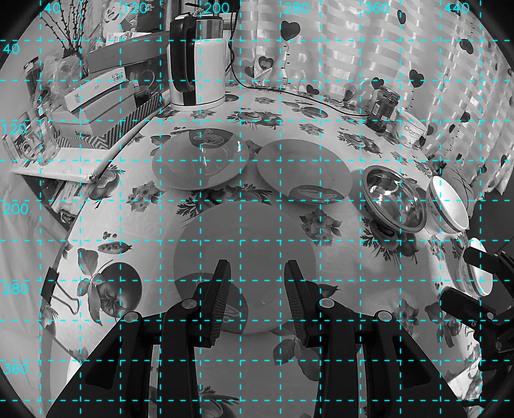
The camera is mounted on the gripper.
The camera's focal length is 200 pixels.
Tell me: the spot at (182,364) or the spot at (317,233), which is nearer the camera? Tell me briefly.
That's the spot at (182,364).

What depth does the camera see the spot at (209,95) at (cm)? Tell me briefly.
About 38.6 centimeters.

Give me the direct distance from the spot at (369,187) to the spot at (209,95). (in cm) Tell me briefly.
Roughly 38.5 centimeters in a straight line.

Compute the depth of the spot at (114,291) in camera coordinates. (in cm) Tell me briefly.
That's 16.9 centimeters.

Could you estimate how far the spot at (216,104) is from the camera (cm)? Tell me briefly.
41.7 centimeters or so.

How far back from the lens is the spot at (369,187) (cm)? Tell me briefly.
It's about 26.9 centimeters away.

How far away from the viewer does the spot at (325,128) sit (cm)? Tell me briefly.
39.9 centimeters.

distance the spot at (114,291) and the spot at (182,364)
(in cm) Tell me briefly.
Around 18.7 centimeters.

